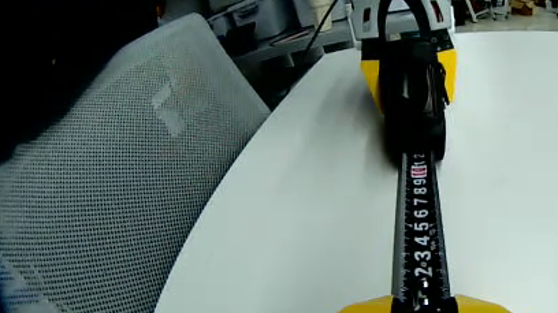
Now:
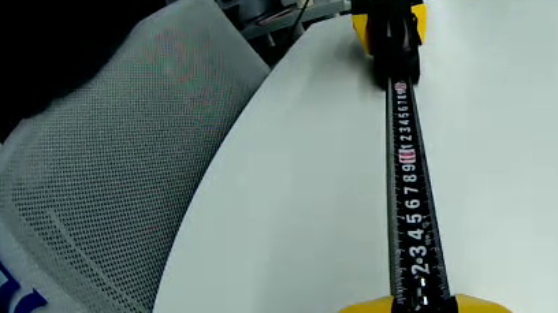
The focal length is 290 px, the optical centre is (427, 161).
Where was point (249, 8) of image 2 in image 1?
[266, 27]
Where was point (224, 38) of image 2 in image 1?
[217, 71]
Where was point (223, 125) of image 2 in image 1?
[209, 178]
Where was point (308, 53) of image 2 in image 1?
[317, 90]
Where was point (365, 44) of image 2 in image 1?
[377, 97]
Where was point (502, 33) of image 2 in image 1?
[543, 85]
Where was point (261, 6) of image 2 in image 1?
[279, 25]
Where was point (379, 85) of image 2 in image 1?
[391, 159]
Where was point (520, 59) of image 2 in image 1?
out of view
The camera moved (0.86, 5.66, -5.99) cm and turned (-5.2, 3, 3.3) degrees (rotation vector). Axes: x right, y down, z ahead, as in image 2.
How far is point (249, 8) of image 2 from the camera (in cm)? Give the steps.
Same point in image 1: (266, 27)
Lens distortion: too large to triangulate
Estimated depth ~ 107.5 cm
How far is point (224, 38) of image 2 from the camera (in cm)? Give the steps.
Same point in image 1: (217, 71)
Lens distortion: too large to triangulate
Estimated depth ~ 31.8 cm
